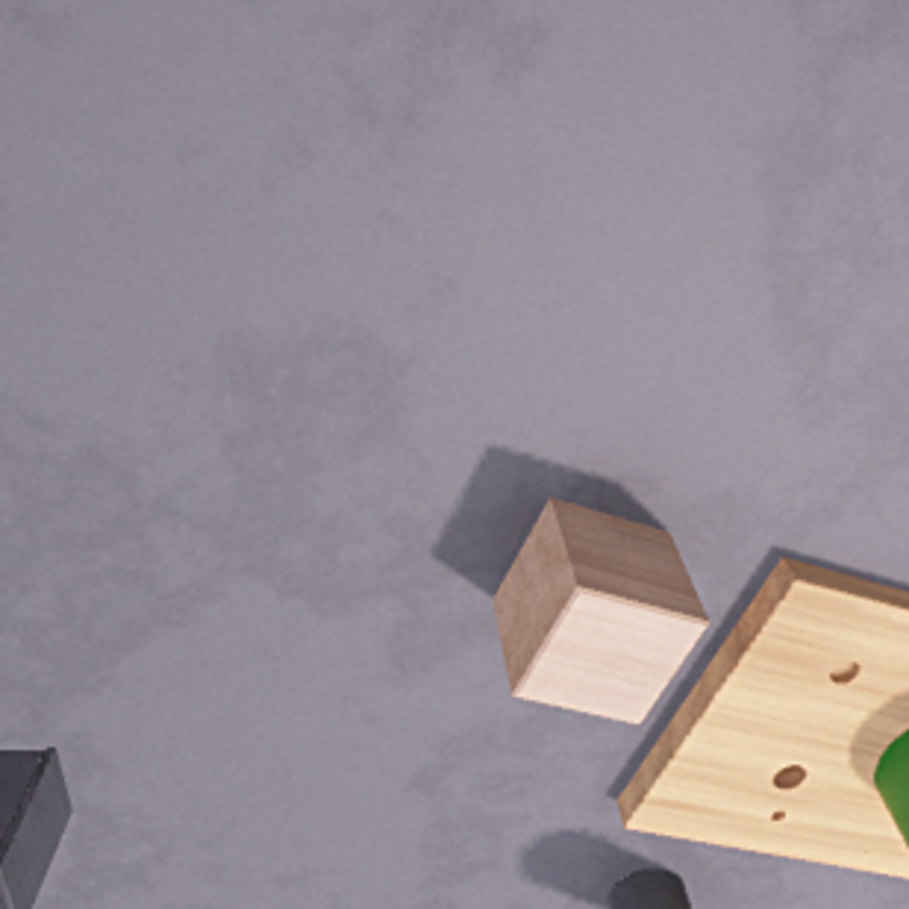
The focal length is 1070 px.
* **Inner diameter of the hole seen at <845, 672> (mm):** 10 millimeters
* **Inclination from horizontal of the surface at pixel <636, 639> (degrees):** 0°
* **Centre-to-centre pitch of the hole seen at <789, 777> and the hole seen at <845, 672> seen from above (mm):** 49 millimeters
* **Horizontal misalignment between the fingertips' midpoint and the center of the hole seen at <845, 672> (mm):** 203 millimeters
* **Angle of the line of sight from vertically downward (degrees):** 35°
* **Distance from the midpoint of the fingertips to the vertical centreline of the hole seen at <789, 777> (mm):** 235 millimeters
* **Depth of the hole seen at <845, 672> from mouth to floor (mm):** 4 millimeters
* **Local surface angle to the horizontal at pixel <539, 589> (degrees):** 90°
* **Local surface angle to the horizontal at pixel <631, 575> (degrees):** 90°
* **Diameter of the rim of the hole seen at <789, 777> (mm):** 12 millimeters
